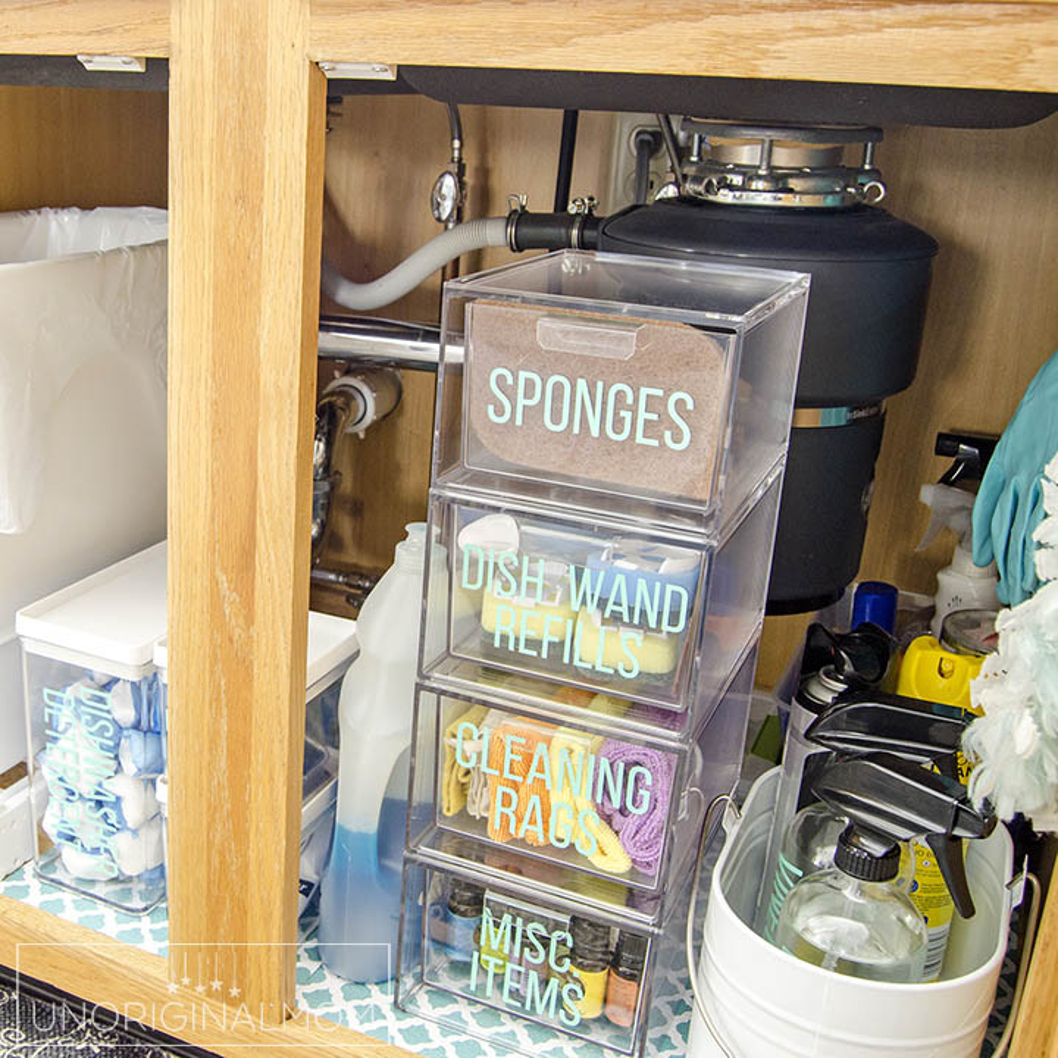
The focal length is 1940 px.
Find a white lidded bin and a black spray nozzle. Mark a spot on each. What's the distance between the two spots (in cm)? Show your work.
White lidded bin: at (97, 731), depth ≈ 127.7 cm
Black spray nozzle: at (908, 810), depth ≈ 105.0 cm
Gap in the image plane ≈ 48.9 cm
Depth gap = 127.7 − 105.0 = 22.7 cm
Straight-line distance = √(gap in the image plane² + depth gap²) = √(48.9² + 22.7²) = 53.9 cm
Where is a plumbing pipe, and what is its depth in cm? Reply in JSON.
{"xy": [415, 265], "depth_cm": 141.3}
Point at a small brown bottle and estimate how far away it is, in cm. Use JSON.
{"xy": [589, 963], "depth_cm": 115.2}
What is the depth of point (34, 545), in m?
1.315
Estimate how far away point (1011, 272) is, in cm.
135.4
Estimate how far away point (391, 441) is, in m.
1.572
